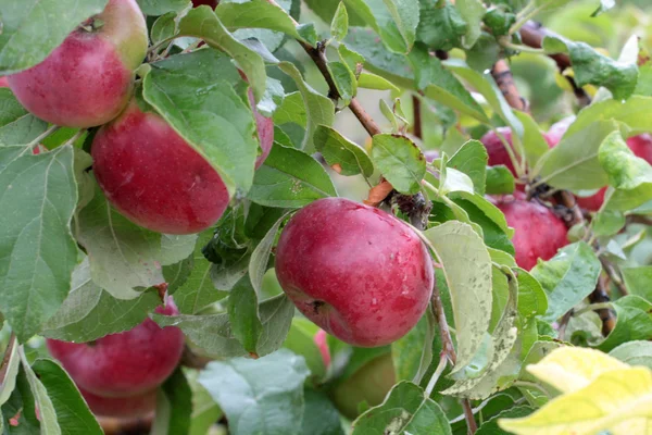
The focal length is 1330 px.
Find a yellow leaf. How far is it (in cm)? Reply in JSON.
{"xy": [574, 368], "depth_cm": 49.9}
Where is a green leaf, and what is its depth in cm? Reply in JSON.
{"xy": [465, 283], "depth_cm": 63.3}
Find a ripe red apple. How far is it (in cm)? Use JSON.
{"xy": [354, 271], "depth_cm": 63.2}
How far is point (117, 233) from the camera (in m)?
0.628
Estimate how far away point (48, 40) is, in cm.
53.2
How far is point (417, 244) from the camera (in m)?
0.648
